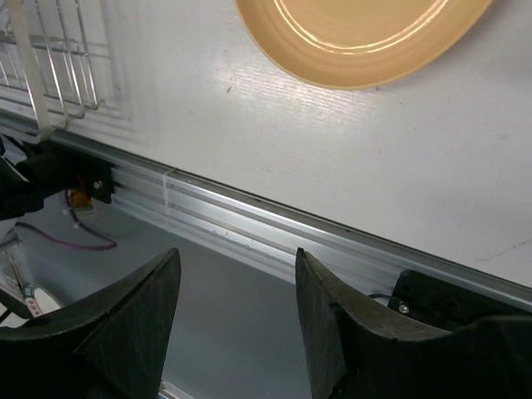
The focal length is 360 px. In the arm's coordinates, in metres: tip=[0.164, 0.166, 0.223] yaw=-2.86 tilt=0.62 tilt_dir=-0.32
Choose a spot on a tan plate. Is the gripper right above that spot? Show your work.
Tan plate: pixel (347, 43)
Spot straight below the gripper: (371, 124)
Error right in the picture ≈ -0.028 m
Error up in the picture ≈ 0.064 m
Picture right, in the arm's axes = (cos(yaw), sin(yaw)) = (cos(-2.86), sin(-2.86)) = (-0.961, -0.278)
Picture up, in the arm's axes = (-sin(yaw), cos(yaw)) = (0.278, -0.961)
Move = error right × picture right + error up × picture up = -0.028 × (-0.961, -0.278) + 0.064 × (0.278, -0.961) = (0.045, -0.054) m
Goal = tip + move = (0.164, 0.166) + (0.045, -0.054) = (0.209, 0.112) m
Length of the move = √(0.045² + (-0.054)²) = 0.070 m
Lined up (within 0.02 m)? 0.070 ≥ 0.02, so no
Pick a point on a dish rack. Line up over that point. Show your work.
Dish rack: pixel (31, 52)
Spot straight below the gripper: (371, 124)
Error right in the picture ≈ -0.302 m
Error up in the picture ≈ 0.053 m
Picture right, in the arm's axes = (cos(yaw), sin(yaw)) = (cos(-2.86), sin(-2.86)) = (-0.961, -0.278)
Picture up, in the arm's axes = (-sin(yaw), cos(yaw)) = (0.278, -0.961)
Move = error right × picture right + error up × picture up = -0.302 × (-0.961, -0.278) + 0.053 × (0.278, -0.961) = (0.305, 0.033) m
Goal = tip + move = (0.164, 0.166) + (0.305, 0.033) = (0.469, 0.199) m
Length of the move = √(0.305² + 0.033²) = 0.307 m
Lined up already (within 0.02 m)? 0.307 ≥ 0.02, so no
